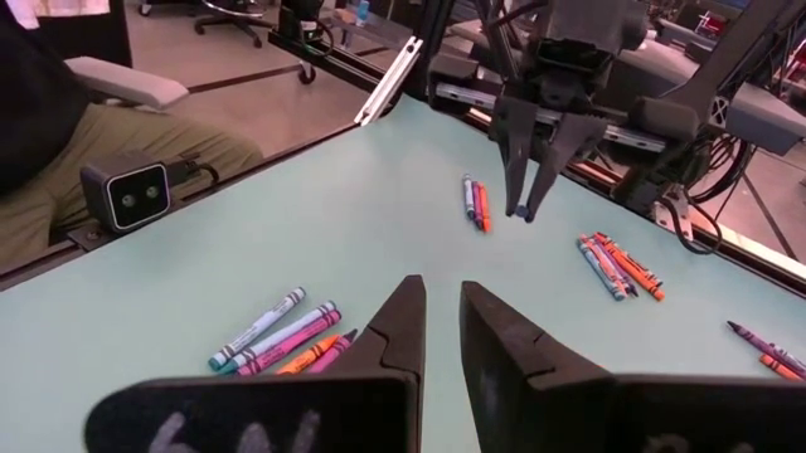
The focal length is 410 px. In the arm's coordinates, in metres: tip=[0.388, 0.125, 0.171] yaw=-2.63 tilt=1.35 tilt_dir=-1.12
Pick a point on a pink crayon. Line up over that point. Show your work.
Pink crayon: at (278, 351)
Spot straight below the gripper: below the image
Offset right in the image ≈ -0.052 m
Offset up in the image ≈ 0.093 m
Image right, in the arm's axes = (cos(yaw), sin(yaw)) = (cos(-2.63), sin(-2.63)) = (-0.872, -0.490)
Image up, in the arm's axes = (-sin(yaw), cos(yaw)) = (0.490, -0.872)
Move = offset right × image right + offset up × image up = -0.052 × (-0.872, -0.490) + 0.093 × (0.490, -0.872) = (0.091, -0.056) m
Target = tip + move = (0.388, 0.125) + (0.091, -0.056) = (0.479, 0.069) m
Distance to move = √(0.091² + (-0.056)²) = 0.107 m
Lined up before moving (within 0.02 m)? 0.107 ≥ 0.02, so no
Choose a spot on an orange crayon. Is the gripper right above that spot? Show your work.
Orange crayon: at (304, 360)
Spot straight below the gripper: below the image
Offset right in the image ≈ -0.036 m
Offset up in the image ≈ 0.090 m
Image right, in the arm's axes = (cos(yaw), sin(yaw)) = (cos(-2.63), sin(-2.63)) = (-0.872, -0.490)
Image up, in the arm's axes = (-sin(yaw), cos(yaw)) = (0.490, -0.872)
Move = offset right × image right + offset up × image up = -0.036 × (-0.872, -0.490) + 0.090 × (0.490, -0.872) = (0.075, -0.061) m
Target = tip + move = (0.388, 0.125) + (0.075, -0.061) = (0.463, 0.064) m
Distance to move = √(0.075² + (-0.061)²) = 0.097 m
Lined up (within 0.02 m)? 0.097 ≥ 0.02, so no
